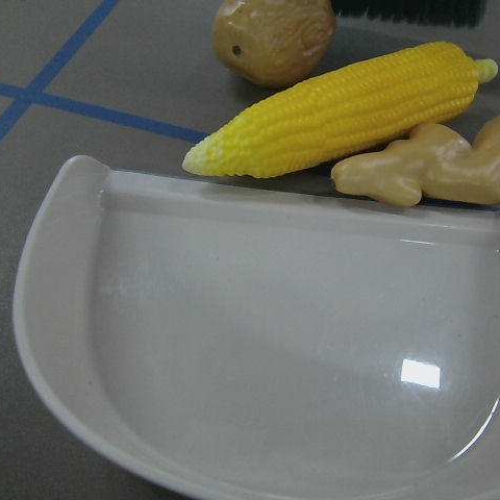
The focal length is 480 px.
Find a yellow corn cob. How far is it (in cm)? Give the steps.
Location: (358, 106)
Edge pixels: (325, 74), (351, 152)
Apparent span = sqrt((351 - 325)^2 + (152 - 74)^2) = 82 px
Real span: about 4.3 cm
Depth = focal length * real span / apparent span = 480 * 4.3 / 82 = 25.2 cm
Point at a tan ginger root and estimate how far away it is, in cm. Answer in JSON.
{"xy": [434, 164], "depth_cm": 25.7}
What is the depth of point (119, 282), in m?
0.222
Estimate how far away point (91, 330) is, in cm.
20.8
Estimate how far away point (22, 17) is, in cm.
32.4
